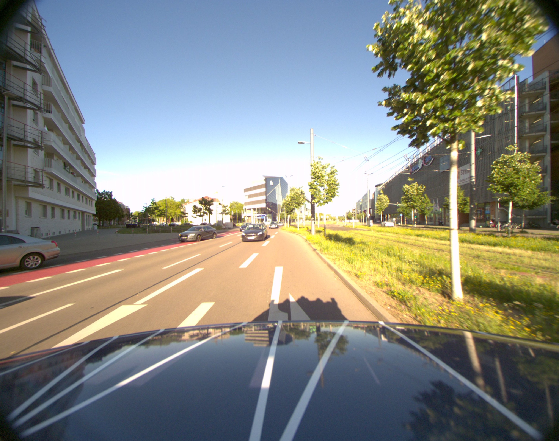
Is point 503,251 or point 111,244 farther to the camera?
point 111,244

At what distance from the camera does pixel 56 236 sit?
23769 millimetres

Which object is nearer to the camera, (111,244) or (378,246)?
(378,246)

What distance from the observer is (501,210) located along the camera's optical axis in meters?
34.4

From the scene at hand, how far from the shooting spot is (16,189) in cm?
1614

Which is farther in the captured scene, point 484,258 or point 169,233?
point 169,233

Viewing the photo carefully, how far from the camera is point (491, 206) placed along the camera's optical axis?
35.2m

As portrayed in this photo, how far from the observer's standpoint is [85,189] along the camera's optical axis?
110 feet

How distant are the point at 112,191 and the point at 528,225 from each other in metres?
94.4

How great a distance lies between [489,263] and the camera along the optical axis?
735 centimetres

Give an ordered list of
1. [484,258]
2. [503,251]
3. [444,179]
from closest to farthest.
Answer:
[484,258] → [503,251] → [444,179]

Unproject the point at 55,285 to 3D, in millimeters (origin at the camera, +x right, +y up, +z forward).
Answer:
(-6634, -1860, 5778)

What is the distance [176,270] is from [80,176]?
136 ft

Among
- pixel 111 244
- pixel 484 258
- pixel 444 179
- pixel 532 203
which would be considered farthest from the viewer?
pixel 444 179

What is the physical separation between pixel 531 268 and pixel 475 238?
28.8 feet

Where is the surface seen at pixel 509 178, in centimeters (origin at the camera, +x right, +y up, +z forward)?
(1533, 294, 1315)

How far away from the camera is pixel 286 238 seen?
1810 cm

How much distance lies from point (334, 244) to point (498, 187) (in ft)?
42.8

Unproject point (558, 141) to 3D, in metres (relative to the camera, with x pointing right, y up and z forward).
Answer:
(40.39, 11.75, 28.53)

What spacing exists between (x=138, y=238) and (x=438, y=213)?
6251 cm

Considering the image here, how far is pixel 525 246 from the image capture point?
35.6ft

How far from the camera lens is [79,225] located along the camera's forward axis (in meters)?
34.8

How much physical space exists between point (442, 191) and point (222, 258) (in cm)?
6181
